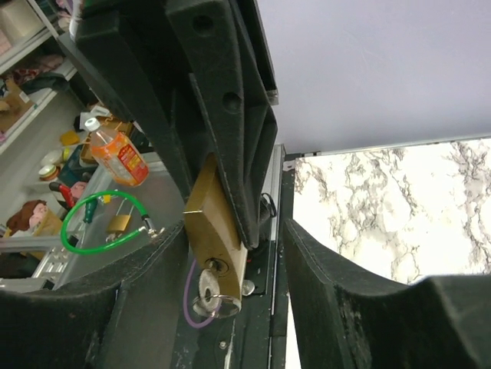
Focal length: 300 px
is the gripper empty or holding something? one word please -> holding
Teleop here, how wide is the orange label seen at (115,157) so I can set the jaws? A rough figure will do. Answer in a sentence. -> Side to side, the width of the orange label seen at (115,157) is about 84 mm.
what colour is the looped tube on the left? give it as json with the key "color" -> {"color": "green"}
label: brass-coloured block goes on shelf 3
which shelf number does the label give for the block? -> shelf 3
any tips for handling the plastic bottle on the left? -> grip it gently around the middle, keep it upright
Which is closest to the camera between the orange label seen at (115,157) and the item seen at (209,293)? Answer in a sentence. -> Of the orange label seen at (115,157) and the item seen at (209,293), the one in front from the camera's view is the item seen at (209,293).
